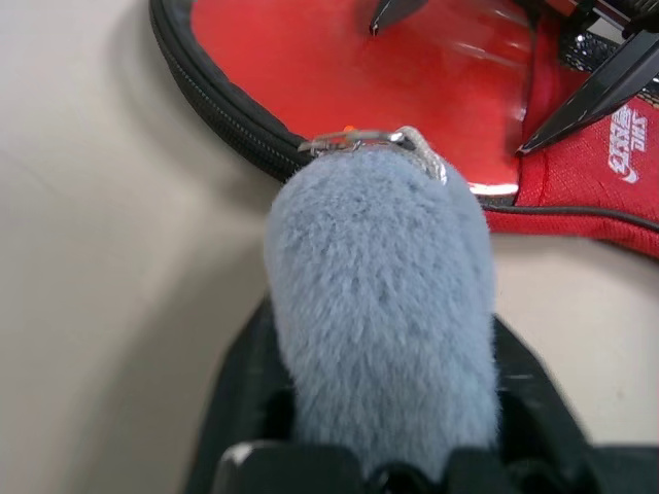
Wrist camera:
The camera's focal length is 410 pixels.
[request] Find which of the plush disc at <381, 309> and the spot at pixel <132, 359> lies farther from the camera. Tell me briefly.
[reply] The spot at pixel <132, 359> is deeper.
[request] Find which of the spot at pixel <617, 178> and the spot at pixel <412, 239> lies farther from the camera. Tell me briefly.
[reply] The spot at pixel <617, 178> is deeper.
[request] Find which of the spot at pixel <13, 113> and the spot at pixel <430, 334> lies farther from the camera. Tell me briefly.
[reply] The spot at pixel <13, 113> is deeper.
[request] Find which of the spot at pixel <57, 243> and the spot at pixel <390, 369> lies farther from the camera. Tell me briefly.
[reply] The spot at pixel <57, 243> is deeper.
[request] Length of the straight line joining the plush disc at <381, 309> and the spot at pixel <57, 243>? Tell me briefly.
[reply] 9.4cm
[request] Give an estimate of the distance between the spot at pixel <13, 113> and the spot at pixel <390, 369>. Tell me briefly.
[reply] The distance is about 13.5cm.
